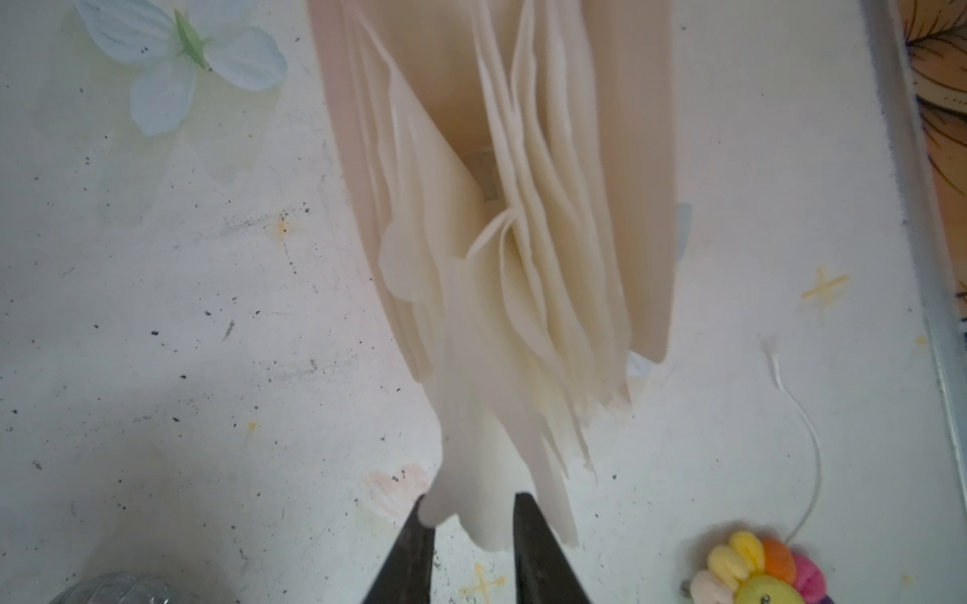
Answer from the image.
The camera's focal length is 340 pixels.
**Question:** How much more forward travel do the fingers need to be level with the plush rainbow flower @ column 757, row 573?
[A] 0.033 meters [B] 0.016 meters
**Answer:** A

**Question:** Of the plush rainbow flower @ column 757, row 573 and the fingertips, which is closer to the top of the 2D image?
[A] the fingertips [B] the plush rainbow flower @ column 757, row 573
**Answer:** A

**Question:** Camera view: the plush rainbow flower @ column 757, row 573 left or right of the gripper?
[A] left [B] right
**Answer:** B

